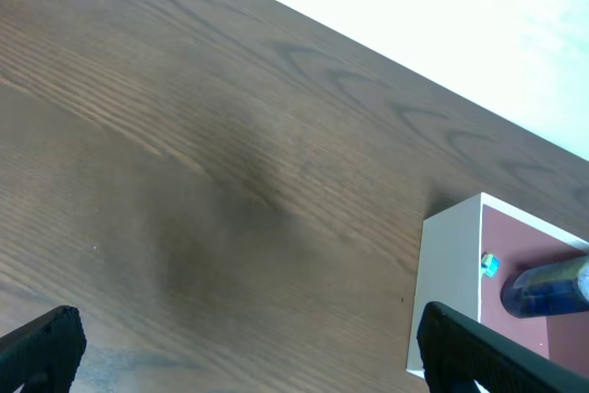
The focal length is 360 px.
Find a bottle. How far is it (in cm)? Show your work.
Position in the image: (549, 290)
Edges: (543, 265), (549, 315)
Apparent span = √((549 − 543)² + (315 − 265)²) = 50 px
True span ≈ 5.5 cm
Distance from the camera = focal length × true span / apparent span = 360 × 5.5 / 50 = 39.6 cm
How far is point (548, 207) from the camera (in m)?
0.532
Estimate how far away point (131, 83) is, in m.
0.432
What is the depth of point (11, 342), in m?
0.074
